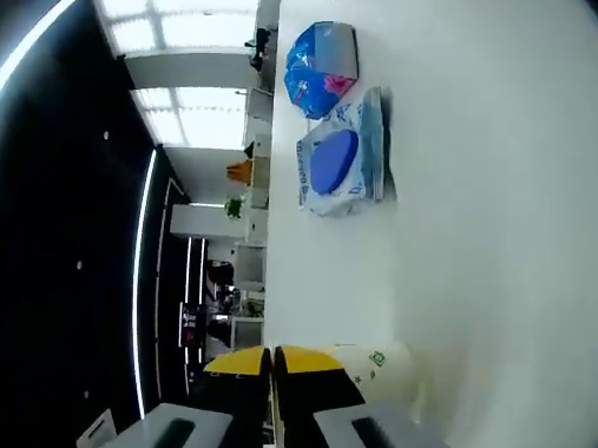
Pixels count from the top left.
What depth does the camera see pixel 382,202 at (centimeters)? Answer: 21.2 cm
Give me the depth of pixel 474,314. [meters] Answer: 0.104 m
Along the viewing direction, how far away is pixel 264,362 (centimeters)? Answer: 9.5 cm
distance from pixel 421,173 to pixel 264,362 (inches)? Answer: 6.1 in
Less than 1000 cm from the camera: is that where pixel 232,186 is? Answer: yes
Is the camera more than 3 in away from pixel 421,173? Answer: yes
